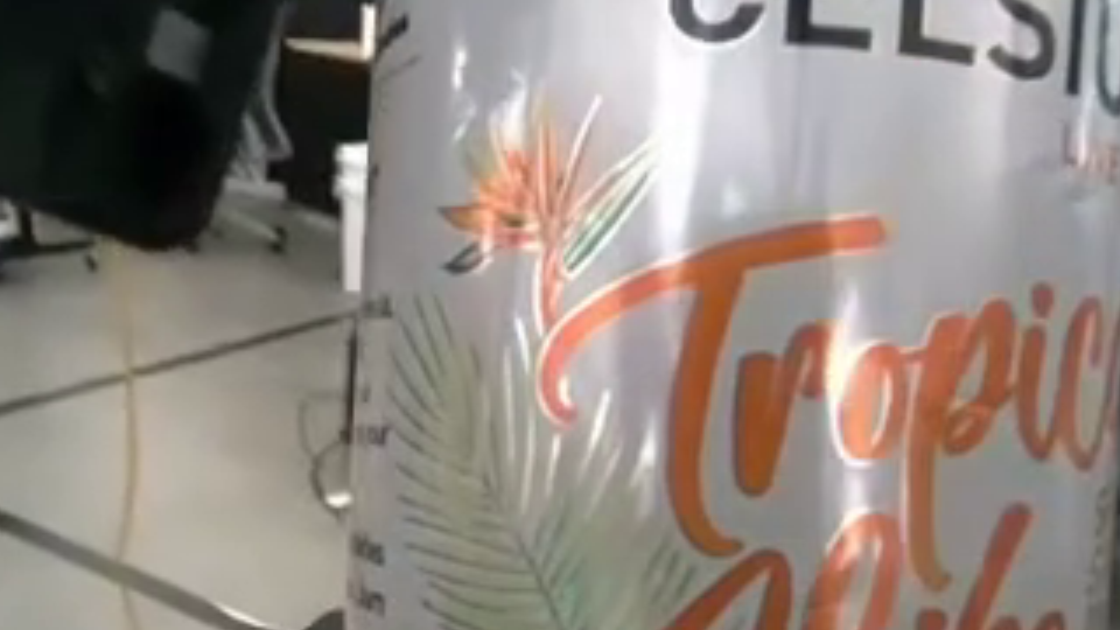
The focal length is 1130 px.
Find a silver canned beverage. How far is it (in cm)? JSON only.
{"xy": [761, 57], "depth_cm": 6.8}
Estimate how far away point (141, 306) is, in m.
4.213
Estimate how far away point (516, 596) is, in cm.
7.1
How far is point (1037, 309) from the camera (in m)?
0.072
